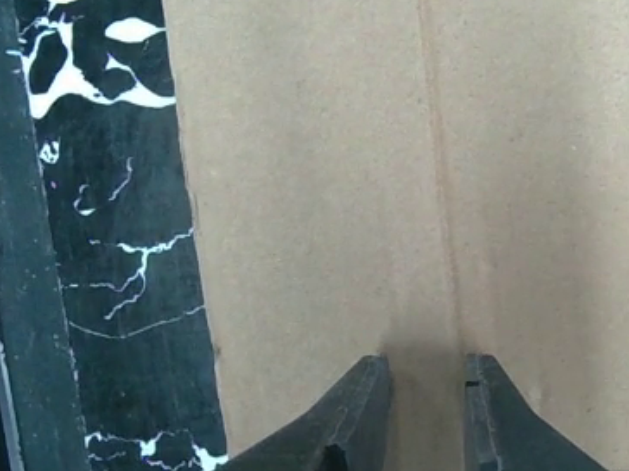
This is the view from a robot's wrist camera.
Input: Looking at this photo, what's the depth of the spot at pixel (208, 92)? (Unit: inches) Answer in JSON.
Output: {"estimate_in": 7.0}
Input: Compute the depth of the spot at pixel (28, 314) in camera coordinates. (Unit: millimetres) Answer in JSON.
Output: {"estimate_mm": 244}
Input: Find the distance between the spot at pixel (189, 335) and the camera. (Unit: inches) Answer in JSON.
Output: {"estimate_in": 8.8}
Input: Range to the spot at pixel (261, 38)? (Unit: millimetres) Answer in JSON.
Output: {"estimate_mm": 170}
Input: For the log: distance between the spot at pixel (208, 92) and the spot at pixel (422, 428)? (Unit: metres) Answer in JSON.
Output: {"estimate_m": 0.089}
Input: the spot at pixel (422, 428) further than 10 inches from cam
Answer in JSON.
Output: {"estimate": false}
